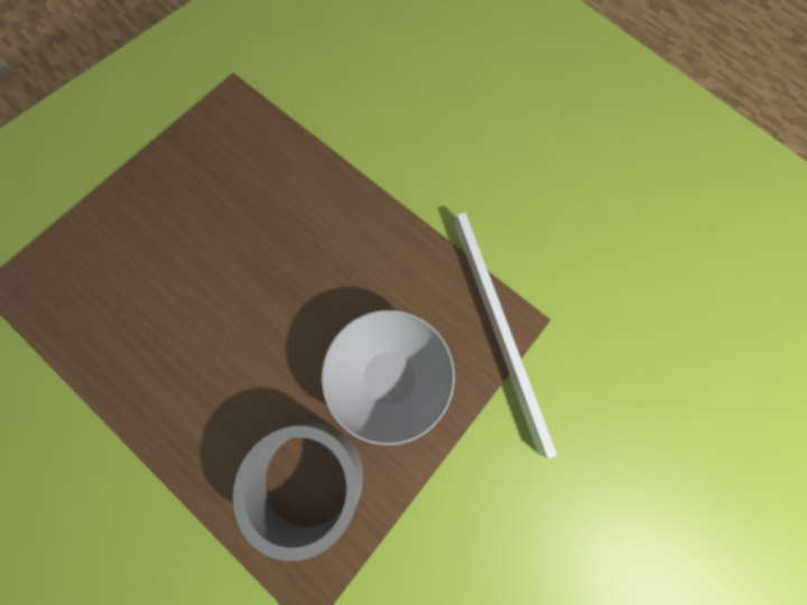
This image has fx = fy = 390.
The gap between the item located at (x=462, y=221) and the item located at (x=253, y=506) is 15.3 cm.
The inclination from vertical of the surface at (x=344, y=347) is 31°.
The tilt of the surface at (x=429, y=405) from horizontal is 53°.
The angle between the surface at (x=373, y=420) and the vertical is 41°.
